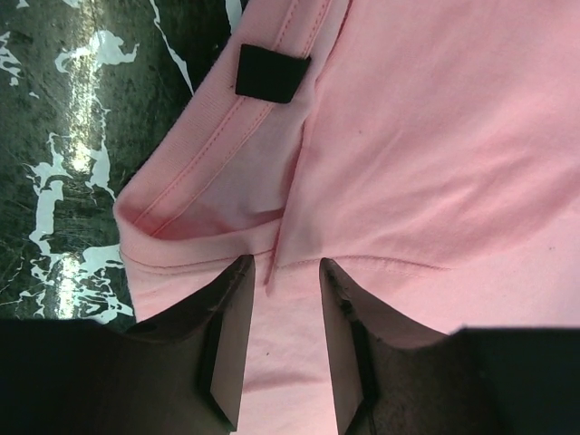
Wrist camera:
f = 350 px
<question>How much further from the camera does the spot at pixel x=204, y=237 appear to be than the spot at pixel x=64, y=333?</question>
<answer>10.4 cm more distance.</answer>
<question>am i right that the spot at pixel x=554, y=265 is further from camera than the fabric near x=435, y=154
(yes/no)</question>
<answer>Yes.</answer>
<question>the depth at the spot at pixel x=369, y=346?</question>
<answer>I'd say 6.3 cm.</answer>
